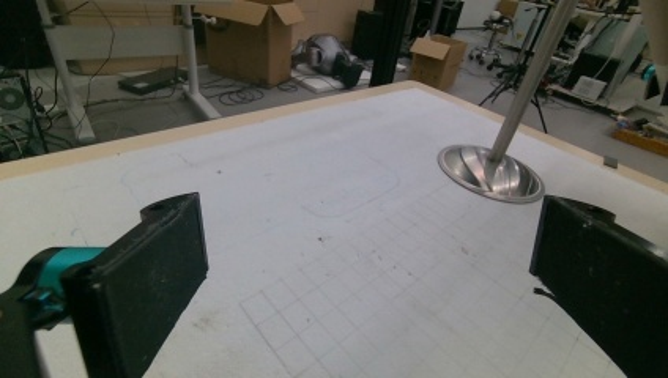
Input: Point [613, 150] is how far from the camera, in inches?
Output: Its depth is about 91.1in.
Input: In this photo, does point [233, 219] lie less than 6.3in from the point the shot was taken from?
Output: No
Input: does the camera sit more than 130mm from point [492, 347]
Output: Yes
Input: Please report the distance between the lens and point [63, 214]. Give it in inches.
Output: I'd estimate 12.4in.
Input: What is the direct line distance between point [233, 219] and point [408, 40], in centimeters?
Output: Somewhere around 361.0cm.
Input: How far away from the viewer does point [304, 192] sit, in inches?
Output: 15.4in from the camera.
